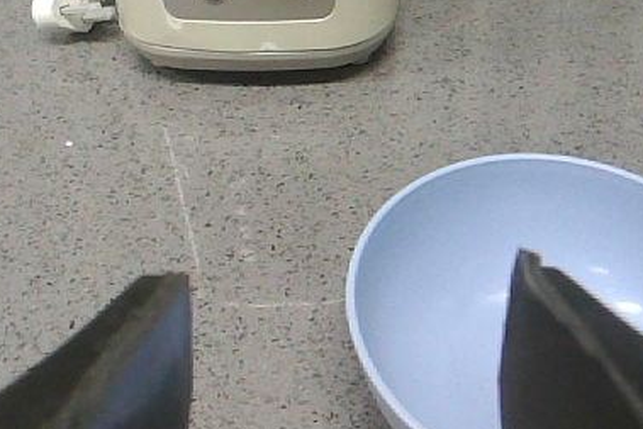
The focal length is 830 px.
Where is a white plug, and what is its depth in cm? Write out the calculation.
Pixel: (67, 5)
Edges: (33, 4), (102, 4)
Apparent size = 102 − 33 = 69 px
Physical size ≈ 3.6 cm
Distance = focal length × physical size / apparent size = 830 × 3.6 / 69 = 43.3 cm
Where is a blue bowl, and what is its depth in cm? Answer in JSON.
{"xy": [433, 260], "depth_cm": 30.8}
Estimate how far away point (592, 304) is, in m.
0.101
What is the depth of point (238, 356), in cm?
31.1
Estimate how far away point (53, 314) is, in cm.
32.7
